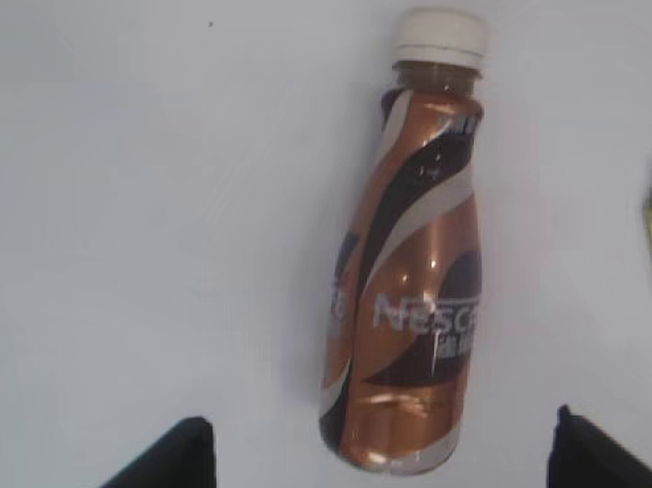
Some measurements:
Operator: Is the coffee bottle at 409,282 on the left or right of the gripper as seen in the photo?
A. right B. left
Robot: A. right
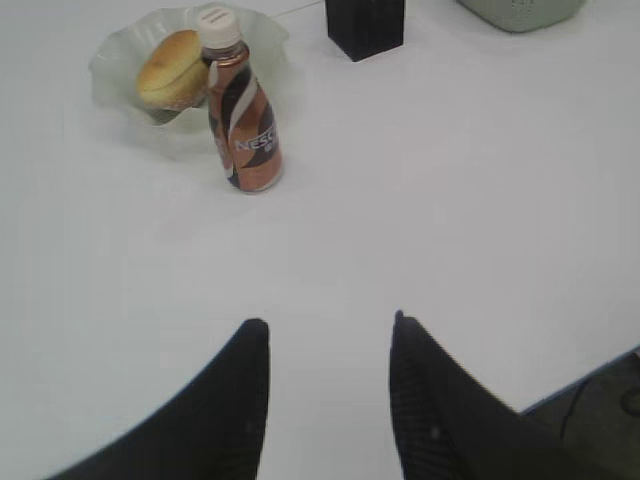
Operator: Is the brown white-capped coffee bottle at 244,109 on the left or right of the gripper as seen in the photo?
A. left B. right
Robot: A. left
